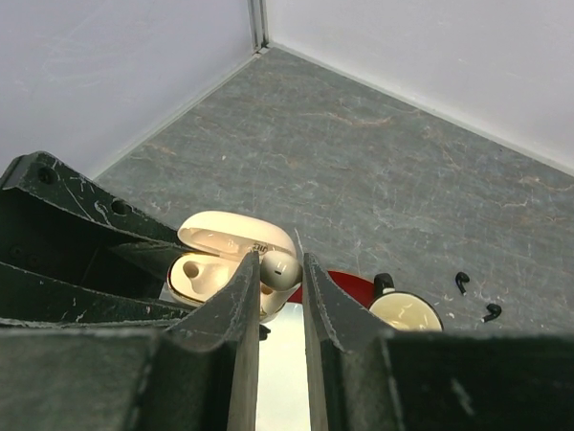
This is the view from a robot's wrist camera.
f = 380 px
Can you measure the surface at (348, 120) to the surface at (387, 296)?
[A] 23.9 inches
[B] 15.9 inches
B
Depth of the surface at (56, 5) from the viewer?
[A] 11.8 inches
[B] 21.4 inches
B
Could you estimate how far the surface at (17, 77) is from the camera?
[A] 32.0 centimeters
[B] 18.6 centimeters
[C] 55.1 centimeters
C
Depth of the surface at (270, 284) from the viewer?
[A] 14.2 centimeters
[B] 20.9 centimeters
A
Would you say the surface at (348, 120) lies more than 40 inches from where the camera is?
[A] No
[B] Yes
A
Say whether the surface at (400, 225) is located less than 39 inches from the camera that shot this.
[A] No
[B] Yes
B
